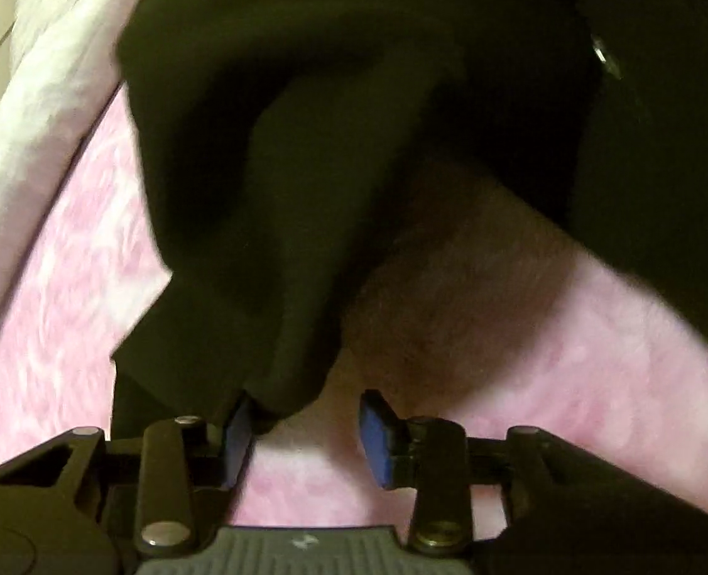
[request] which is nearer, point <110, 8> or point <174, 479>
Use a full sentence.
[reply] The nearer to the camera, of point <110, 8> and point <174, 479>, is point <174, 479>.
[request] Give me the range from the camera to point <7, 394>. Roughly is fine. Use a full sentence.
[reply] The depth of point <7, 394> is 0.33 metres.
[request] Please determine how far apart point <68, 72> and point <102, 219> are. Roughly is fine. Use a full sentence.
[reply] The distance separating point <68, 72> and point <102, 219> is roughly 0.32 metres.
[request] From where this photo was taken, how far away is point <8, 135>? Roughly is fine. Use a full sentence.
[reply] Relative to the camera, point <8, 135> sits at a depth of 0.45 metres.
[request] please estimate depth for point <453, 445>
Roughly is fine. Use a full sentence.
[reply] The z-distance from the camera to point <453, 445> is 0.09 metres.
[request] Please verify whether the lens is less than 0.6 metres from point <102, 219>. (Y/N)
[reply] Y
